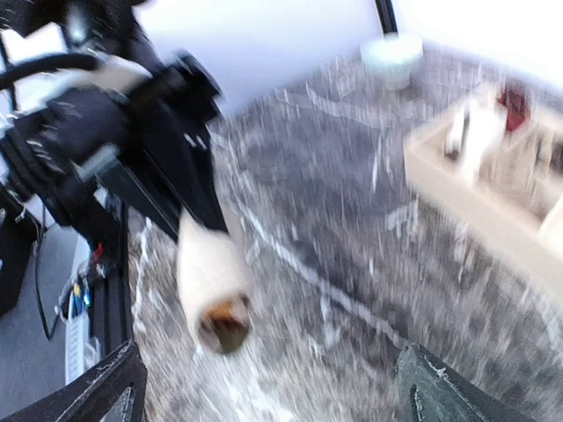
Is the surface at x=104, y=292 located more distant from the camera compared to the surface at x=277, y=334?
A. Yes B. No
A
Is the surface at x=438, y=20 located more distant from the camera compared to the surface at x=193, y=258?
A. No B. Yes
B
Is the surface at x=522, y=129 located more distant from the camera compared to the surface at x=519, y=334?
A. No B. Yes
B
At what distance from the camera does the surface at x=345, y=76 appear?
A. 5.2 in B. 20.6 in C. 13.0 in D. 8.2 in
B
